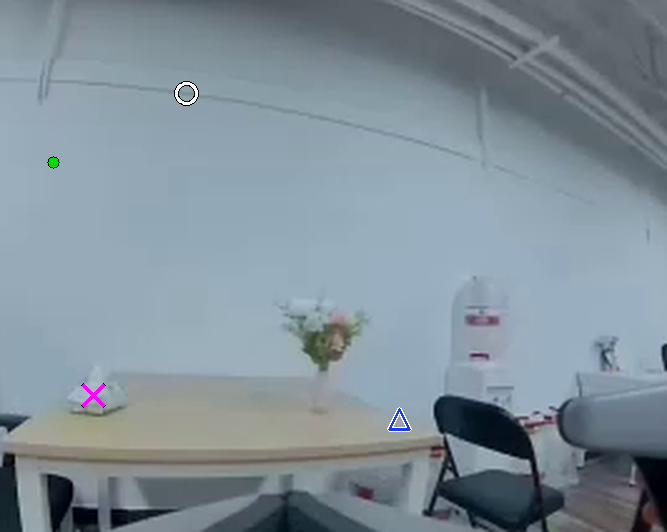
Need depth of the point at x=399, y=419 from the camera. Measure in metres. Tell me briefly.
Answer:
The range from the camera to the point at x=399, y=419 is 1.03 metres.
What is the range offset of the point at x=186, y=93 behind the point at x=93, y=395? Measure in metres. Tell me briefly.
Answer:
The point at x=186, y=93 sits deeper in the scene than the point at x=93, y=395, by 0.96 metres.
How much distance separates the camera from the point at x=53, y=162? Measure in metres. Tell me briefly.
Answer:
In camera coordinates, the point at x=53, y=162 has a depth of 1.44 metres.
